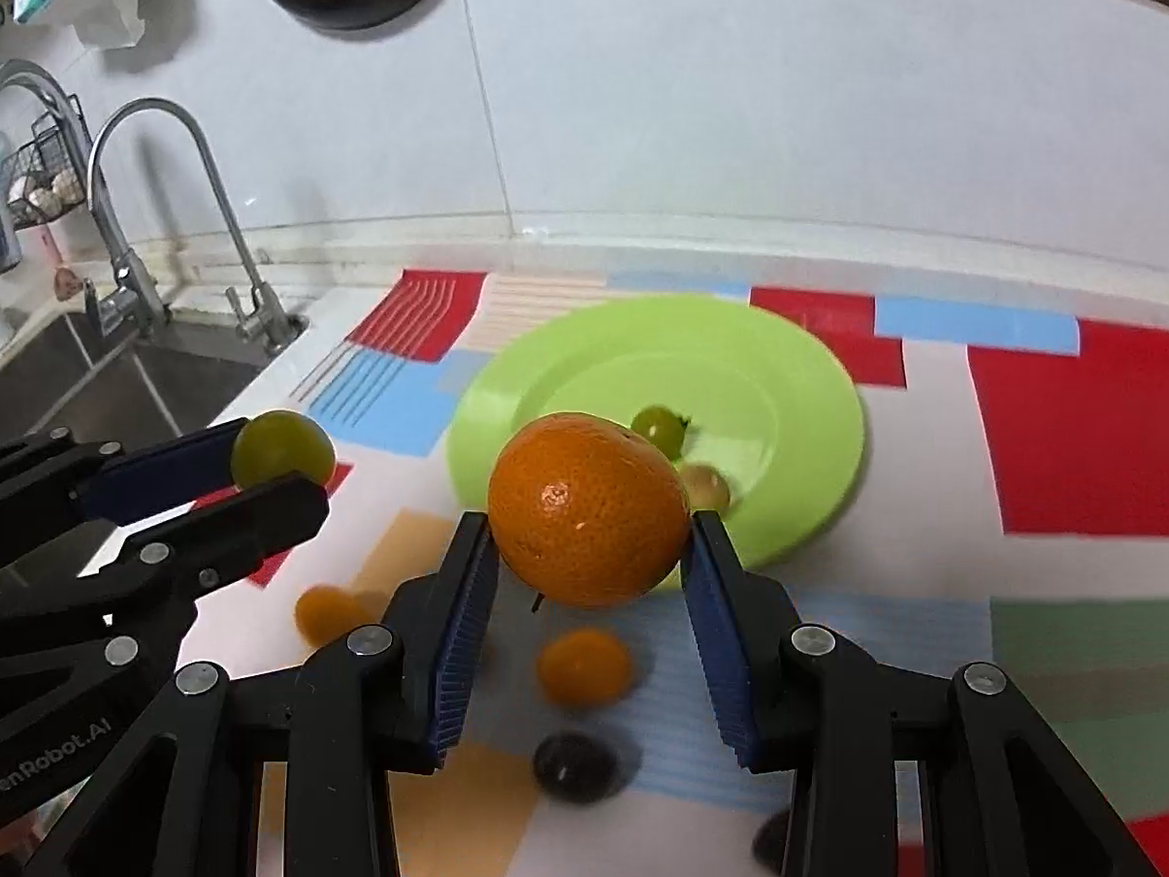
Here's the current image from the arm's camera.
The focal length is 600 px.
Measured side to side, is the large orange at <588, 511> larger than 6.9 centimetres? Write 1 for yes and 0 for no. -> 0
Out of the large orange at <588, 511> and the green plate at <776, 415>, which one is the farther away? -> It would be the green plate.
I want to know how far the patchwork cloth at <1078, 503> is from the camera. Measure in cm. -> 22.8 centimetres.
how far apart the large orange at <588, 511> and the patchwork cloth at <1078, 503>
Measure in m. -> Around 0.290 metres, point to point.
